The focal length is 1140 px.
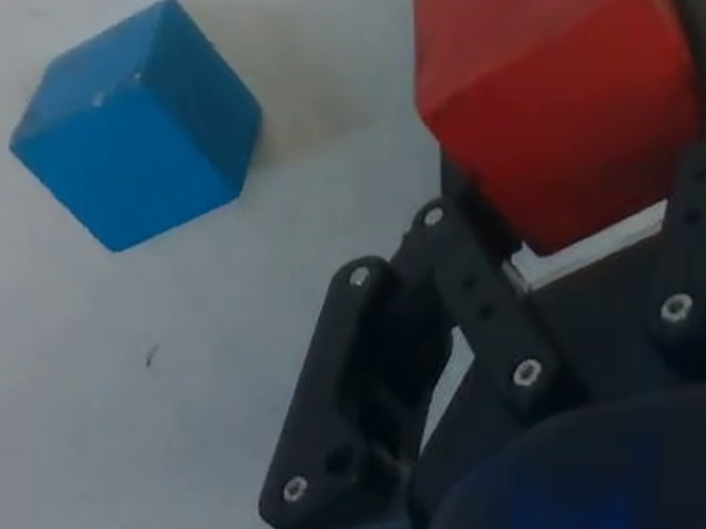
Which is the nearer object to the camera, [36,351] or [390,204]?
[390,204]

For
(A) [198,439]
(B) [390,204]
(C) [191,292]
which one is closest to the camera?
(B) [390,204]

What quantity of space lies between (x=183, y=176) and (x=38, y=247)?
11.6cm

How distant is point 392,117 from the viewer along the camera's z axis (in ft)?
1.274

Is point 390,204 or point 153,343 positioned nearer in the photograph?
point 390,204

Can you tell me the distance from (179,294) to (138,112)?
13.1 centimetres

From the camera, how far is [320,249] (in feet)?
1.415

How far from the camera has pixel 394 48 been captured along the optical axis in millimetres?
371

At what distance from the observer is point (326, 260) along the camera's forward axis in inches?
17.12

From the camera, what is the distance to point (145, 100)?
33.2 centimetres

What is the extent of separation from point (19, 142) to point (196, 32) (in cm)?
6.5

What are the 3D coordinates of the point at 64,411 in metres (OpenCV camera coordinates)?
(-0.122, 0.063, 0.505)

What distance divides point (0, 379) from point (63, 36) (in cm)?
17.5

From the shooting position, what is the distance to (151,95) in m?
0.332

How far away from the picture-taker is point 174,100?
340mm

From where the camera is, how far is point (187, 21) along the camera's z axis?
367 mm

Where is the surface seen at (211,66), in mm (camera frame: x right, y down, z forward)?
(-45, -63, 370)

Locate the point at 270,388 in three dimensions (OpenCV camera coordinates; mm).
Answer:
(-34, 52, 486)

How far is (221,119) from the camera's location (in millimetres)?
362

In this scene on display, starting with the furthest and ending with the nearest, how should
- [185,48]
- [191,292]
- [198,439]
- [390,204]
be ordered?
[198,439] > [191,292] > [390,204] > [185,48]

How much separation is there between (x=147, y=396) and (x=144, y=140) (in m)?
0.181

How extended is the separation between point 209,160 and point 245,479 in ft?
0.733

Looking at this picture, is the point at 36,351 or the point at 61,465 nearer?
the point at 36,351
